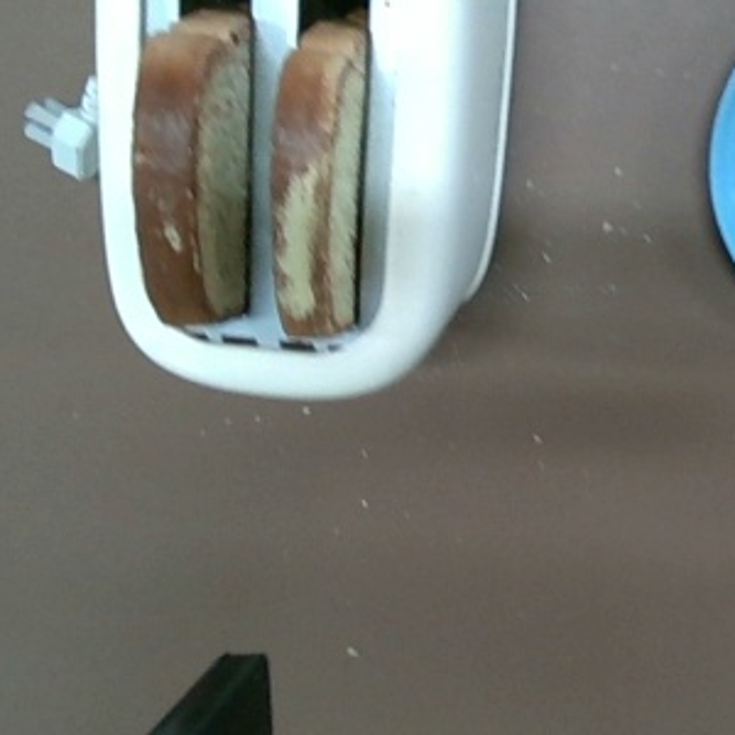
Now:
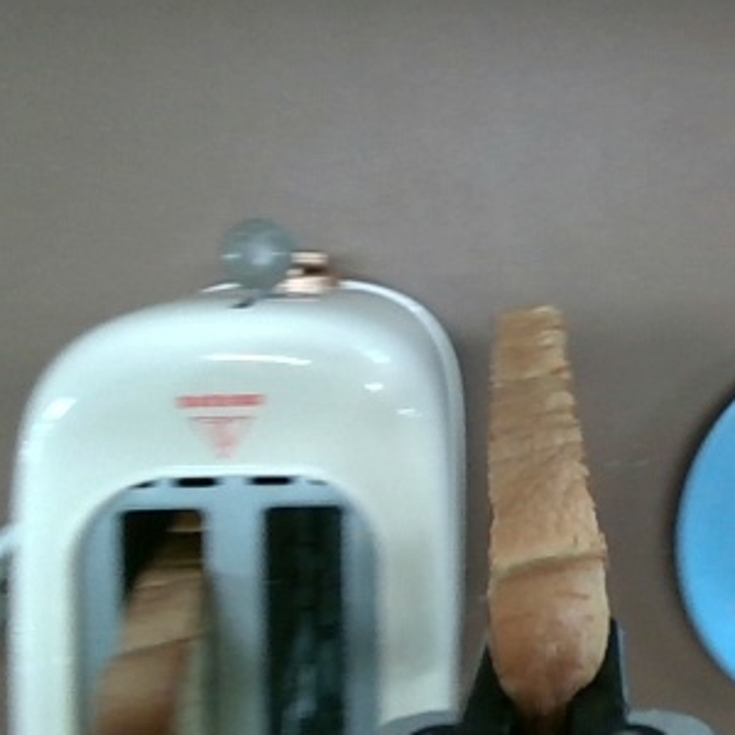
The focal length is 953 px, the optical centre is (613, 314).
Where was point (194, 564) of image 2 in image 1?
[239, 9]
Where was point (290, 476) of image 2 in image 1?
out of view
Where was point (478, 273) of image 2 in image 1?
out of view
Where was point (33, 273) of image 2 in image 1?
out of view
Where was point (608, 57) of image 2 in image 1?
out of view
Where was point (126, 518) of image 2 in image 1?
out of view
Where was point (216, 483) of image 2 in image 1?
out of view
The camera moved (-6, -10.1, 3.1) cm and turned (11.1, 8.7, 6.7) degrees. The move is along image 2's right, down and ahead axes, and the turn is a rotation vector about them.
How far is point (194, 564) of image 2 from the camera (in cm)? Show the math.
Match in image 1: (239, 9)
Lens distortion: small
Without the rotation = (239, 9) rotated by (-11.1, -8.7, -6.7) degrees = (54, 243)
Disparity in y = 243 - 564 = -321 px
Pixels from centre = 243 - 314 = -71 px
Depth = (focal length * move down - pixels from centre * move ahead) / disparity = (953 * (-10.1) - (-71) * 3.1) / (-321) = (-9625.3 - (-220.1)) / (-321) = -9405.2 / (-321) = 29.3 cm
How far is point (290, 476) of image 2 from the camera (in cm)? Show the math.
Match in image 1: out of view, so can't triangulate
Estimated depth ≈ 29.4 cm
